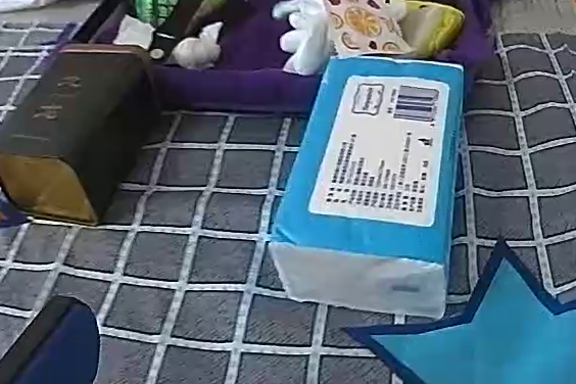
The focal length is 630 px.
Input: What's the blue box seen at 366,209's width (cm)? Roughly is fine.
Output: 9 cm
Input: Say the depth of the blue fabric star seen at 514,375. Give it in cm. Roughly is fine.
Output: 30 cm
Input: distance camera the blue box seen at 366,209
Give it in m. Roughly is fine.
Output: 0.32 m
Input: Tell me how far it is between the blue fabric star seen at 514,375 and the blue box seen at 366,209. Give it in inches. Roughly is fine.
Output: 5 in
